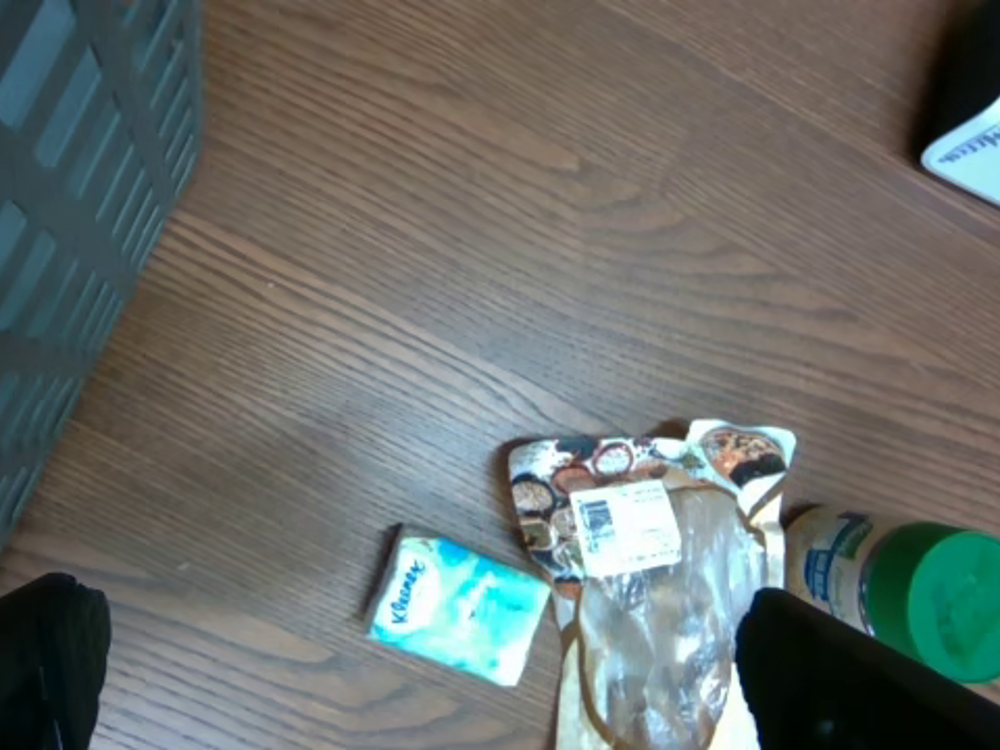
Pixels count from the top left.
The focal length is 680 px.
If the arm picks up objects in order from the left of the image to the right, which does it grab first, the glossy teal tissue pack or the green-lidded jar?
the glossy teal tissue pack
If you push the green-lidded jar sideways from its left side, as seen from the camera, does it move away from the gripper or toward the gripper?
away from the gripper
